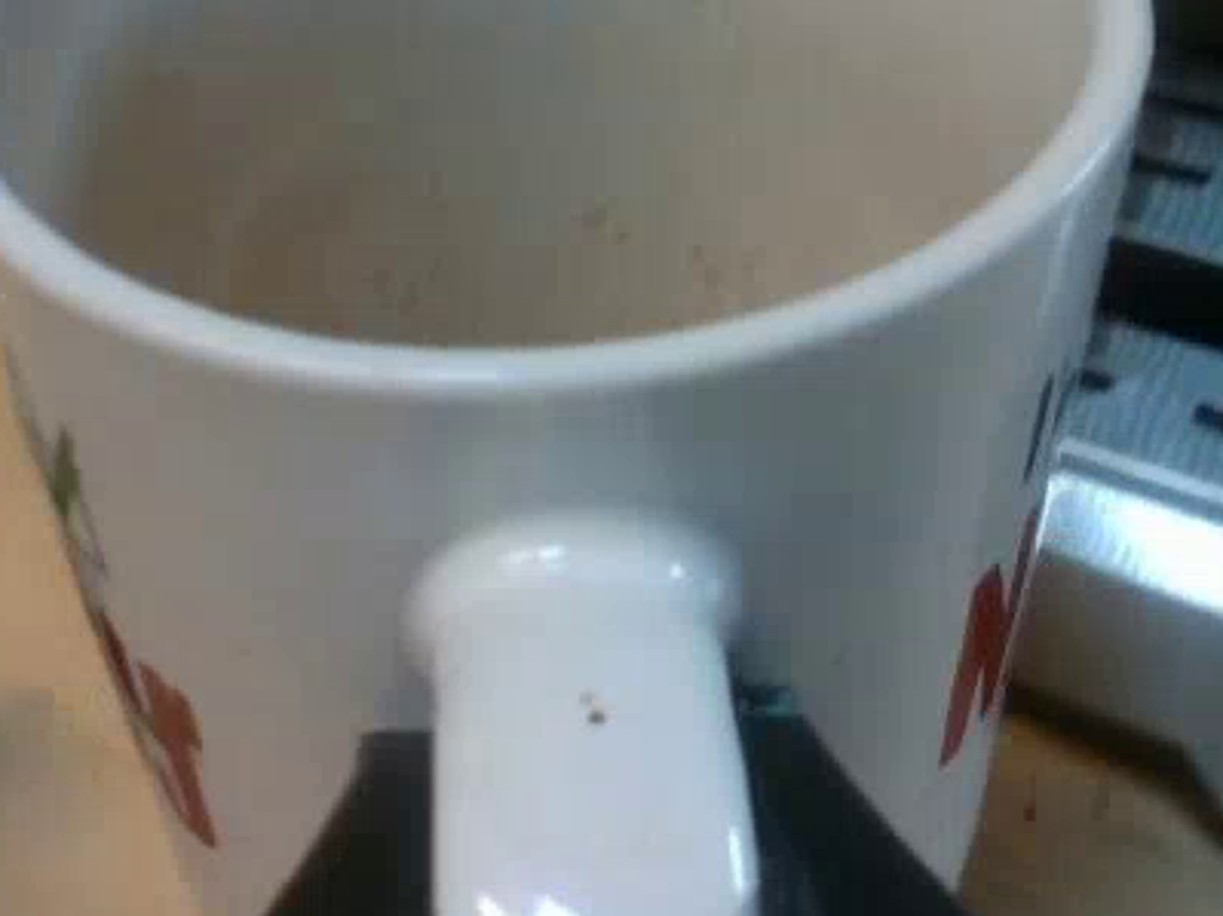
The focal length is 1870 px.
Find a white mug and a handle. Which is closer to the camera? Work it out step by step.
White mug: pixel (522, 145), depth ≈ 17.5 cm
Handle: pixel (596, 844), depth ≈ 8.8 cm
Comparison: 8.8 < 17.5
Closer: handle
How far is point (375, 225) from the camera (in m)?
0.174
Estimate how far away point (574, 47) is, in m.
0.169
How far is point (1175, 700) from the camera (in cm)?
27.3
